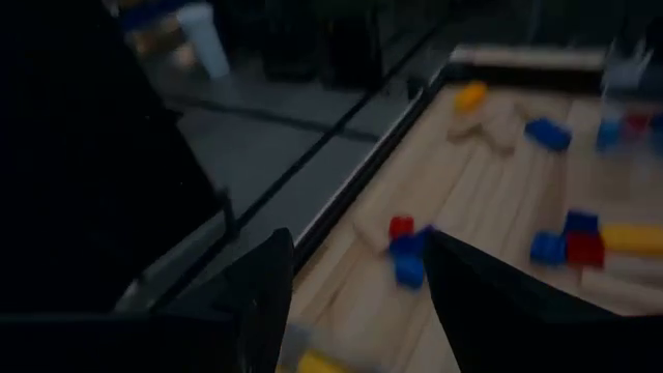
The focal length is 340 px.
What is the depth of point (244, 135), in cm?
250.7
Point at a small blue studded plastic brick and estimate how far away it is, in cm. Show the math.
Pixel: (546, 250)
Edges: (548, 232), (548, 264)
Span in the image = 264 − 232 = 32 px
Real span ≈ 3.9 cm
Distance = focal length × real span / span in the image = 340 × 3.9 / 32 = 41.4 cm
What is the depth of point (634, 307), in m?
0.33
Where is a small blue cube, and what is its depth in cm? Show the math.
Pixel: (408, 264)
Edges: (409, 256), (409, 287)
Span in the image = 287 − 256 = 31 px
Real span ≈ 3.7 cm
Distance = focal length × real span / span in the image = 340 × 3.7 / 31 = 40.6 cm
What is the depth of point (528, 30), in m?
2.51
